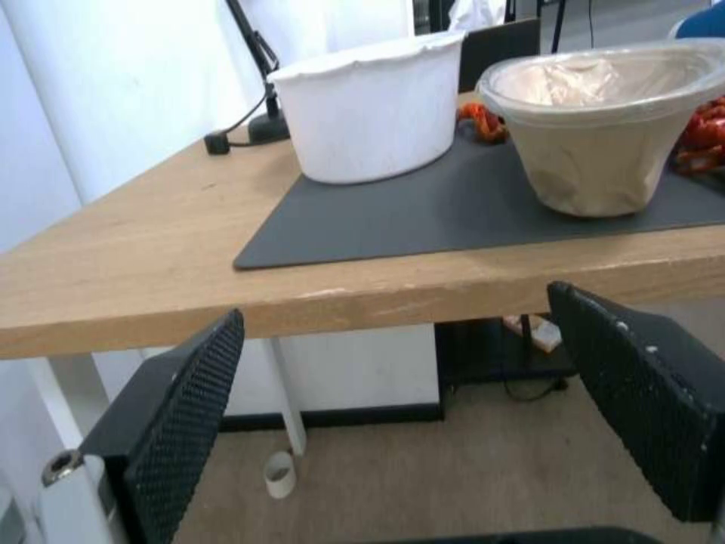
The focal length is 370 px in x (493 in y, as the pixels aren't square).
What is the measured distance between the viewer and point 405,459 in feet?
3.433

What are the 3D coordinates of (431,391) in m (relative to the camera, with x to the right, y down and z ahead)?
(0.210, 0.262, 1.111)

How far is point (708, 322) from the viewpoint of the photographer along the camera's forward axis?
119.2 cm

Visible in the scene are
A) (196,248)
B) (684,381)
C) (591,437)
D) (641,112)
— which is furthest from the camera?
(591,437)

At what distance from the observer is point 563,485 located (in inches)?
36.40

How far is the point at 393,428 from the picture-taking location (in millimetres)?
1130

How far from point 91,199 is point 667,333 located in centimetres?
118.3

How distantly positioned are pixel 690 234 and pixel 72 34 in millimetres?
1106

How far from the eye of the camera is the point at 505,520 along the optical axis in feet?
2.909

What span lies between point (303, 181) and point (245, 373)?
2.860 ft

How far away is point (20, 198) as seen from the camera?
2.570ft

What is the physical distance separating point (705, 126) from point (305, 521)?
0.989 metres

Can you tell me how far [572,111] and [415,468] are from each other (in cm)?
96.0

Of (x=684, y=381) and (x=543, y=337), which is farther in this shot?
(x=543, y=337)

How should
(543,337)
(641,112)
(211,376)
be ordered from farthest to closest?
(543,337) → (641,112) → (211,376)

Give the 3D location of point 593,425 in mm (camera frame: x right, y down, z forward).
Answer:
(657, 320, 1034)

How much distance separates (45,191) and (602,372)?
1102 mm

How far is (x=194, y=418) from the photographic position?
0.088 meters

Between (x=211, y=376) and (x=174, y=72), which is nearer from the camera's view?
(x=211, y=376)

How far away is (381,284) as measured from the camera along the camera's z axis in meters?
0.228

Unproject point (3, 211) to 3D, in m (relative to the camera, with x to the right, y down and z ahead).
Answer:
(-0.746, -0.101, 0.751)

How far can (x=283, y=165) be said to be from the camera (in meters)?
0.501

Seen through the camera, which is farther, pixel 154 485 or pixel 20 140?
pixel 20 140
